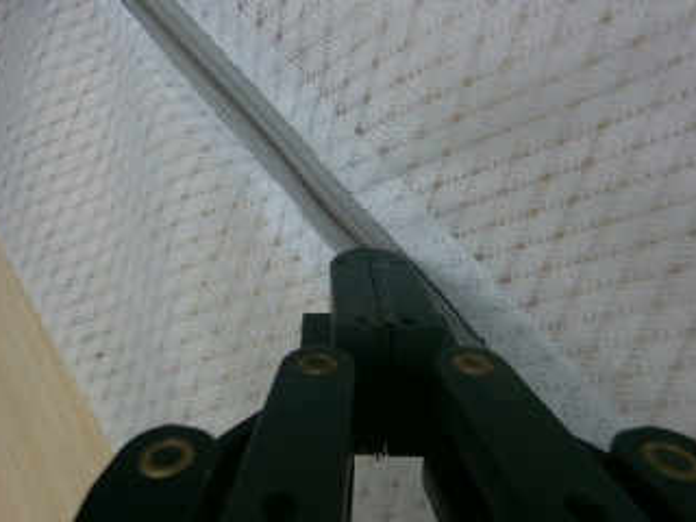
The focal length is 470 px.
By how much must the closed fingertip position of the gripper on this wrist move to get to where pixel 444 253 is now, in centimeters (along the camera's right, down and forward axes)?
(2.0, -0.8, 0.6)

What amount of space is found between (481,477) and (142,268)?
0.387 feet

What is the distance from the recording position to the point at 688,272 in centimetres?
10.2

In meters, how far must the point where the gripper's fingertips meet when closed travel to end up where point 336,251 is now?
0.017

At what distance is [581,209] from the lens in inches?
4.36

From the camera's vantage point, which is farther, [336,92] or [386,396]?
[336,92]

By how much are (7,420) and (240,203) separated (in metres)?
0.105

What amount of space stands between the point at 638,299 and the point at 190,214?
11.6 cm

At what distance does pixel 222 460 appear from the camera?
61mm

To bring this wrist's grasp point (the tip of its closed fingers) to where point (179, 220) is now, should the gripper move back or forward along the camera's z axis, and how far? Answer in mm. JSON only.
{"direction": "forward", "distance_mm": 26}

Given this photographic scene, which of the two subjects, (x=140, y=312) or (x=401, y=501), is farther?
(x=140, y=312)

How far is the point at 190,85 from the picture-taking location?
0.479 feet

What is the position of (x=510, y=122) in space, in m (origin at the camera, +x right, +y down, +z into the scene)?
(0.040, -0.034, 0.118)

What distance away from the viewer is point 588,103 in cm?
11.3

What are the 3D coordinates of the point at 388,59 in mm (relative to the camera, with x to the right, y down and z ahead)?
(11, -54, 127)

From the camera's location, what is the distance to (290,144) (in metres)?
0.137

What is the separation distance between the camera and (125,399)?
0.447 ft

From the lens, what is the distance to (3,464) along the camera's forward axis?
0.474 ft

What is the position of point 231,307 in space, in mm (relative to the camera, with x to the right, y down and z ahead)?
(-33, 13, 133)

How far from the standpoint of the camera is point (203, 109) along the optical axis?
143 mm

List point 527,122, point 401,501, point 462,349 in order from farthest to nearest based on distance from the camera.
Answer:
point 527,122
point 401,501
point 462,349

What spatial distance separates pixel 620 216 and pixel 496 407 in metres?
0.070

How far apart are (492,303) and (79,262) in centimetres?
12.7

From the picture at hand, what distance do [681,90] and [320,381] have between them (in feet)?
0.343

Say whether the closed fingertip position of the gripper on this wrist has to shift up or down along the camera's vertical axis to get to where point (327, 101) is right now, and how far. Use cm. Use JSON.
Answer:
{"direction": "up", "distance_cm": 5.2}

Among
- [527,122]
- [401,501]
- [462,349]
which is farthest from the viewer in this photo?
[527,122]
